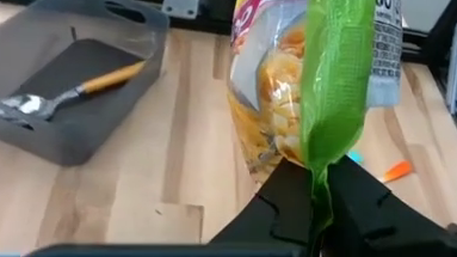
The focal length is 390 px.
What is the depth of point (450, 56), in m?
0.62
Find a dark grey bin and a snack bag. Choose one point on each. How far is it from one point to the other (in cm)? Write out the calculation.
Dark grey bin: at (75, 36), depth: about 50.4 cm
Snack bag: at (317, 11), depth: about 9.0 cm
Difference across the image: about 27.3 cm
Depth difference = 50.4 - 9.0 = 41.4 cm
Total distance = sqrt(difference across the image^2 + depth difference^2) = sqrt(27.3^2 + 41.4^2) = 49.6 cm
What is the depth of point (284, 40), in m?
0.10
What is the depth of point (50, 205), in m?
0.36
